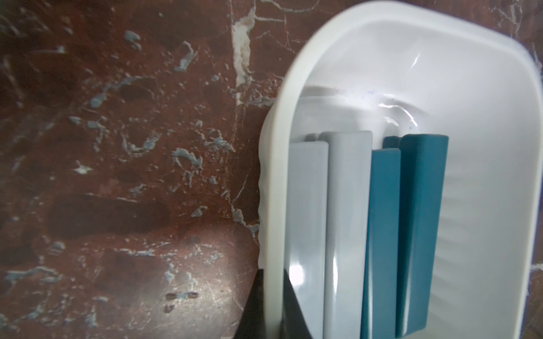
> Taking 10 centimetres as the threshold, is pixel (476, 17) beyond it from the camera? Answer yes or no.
yes
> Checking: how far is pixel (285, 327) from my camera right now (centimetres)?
6 centimetres
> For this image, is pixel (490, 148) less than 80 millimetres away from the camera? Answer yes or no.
no
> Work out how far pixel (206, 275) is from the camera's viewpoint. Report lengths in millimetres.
120 millimetres
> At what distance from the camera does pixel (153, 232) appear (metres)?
0.11 metres
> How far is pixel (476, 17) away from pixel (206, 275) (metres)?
0.31 metres
